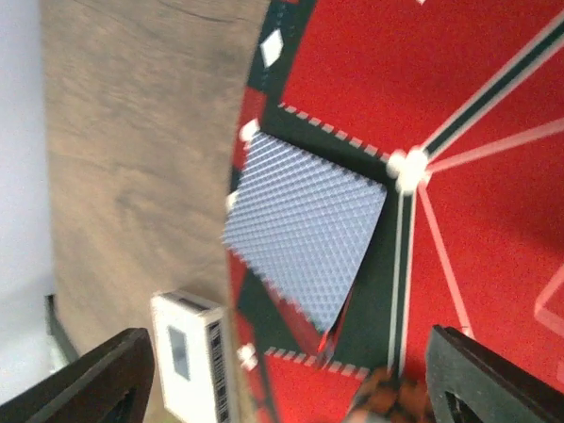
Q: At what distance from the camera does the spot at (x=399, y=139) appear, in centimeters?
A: 13.6
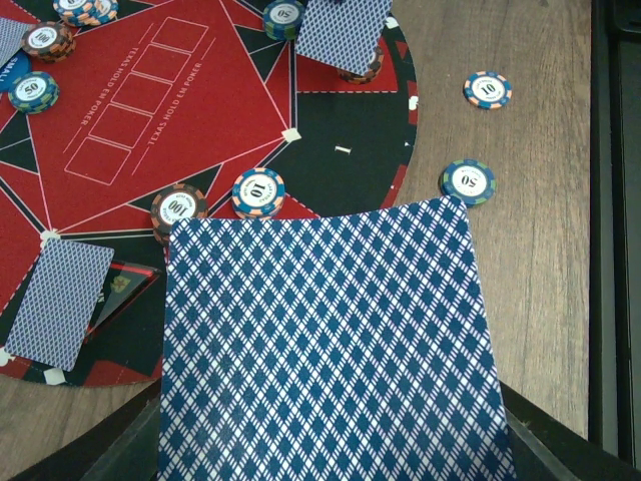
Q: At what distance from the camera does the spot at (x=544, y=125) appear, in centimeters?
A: 32.6
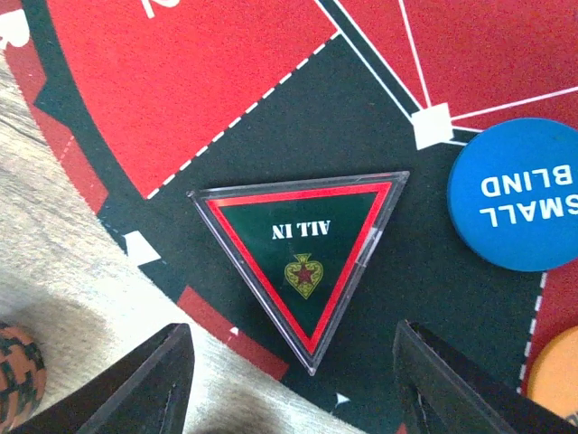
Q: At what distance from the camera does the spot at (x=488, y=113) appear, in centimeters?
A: 11.5
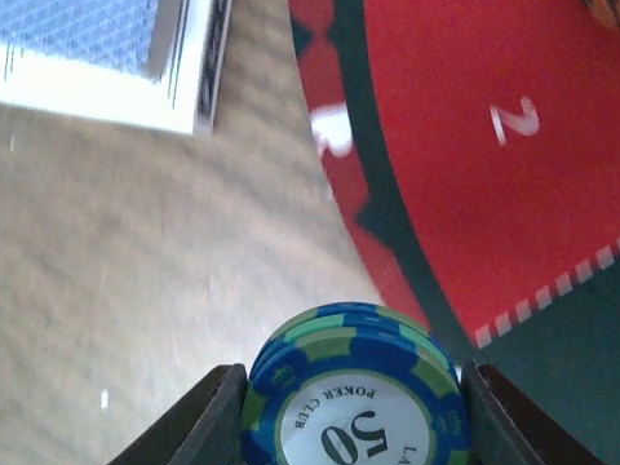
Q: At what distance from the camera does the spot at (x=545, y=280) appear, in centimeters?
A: 15.5
